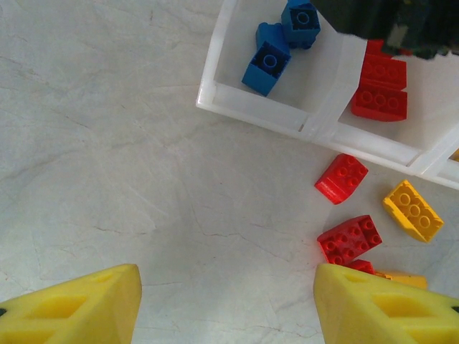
In the camera's image, would moving the blue brick at (300, 18) straight to the left head it toward the yellow brick at (404, 203)?
1. yes 2. no
2.

Relative to the blue brick at (300, 18), is the camera's pointing error a rightward one?
1. yes 2. no
2.

To centre the yellow brick at (404, 203), which direction would be counterproductive to pan, right or left?
1. right 2. left
2.

